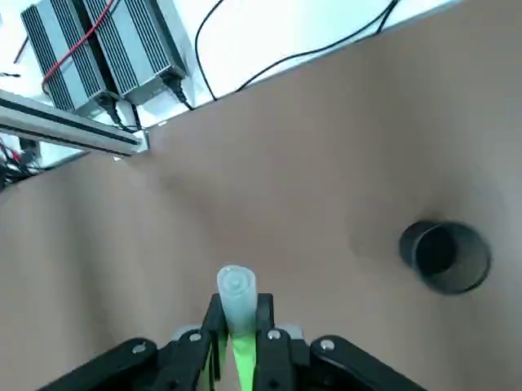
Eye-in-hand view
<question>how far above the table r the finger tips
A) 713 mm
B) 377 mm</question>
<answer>B)</answer>
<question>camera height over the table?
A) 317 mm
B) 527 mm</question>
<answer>B)</answer>
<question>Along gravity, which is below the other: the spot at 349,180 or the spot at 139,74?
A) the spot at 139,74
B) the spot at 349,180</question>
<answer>B)</answer>
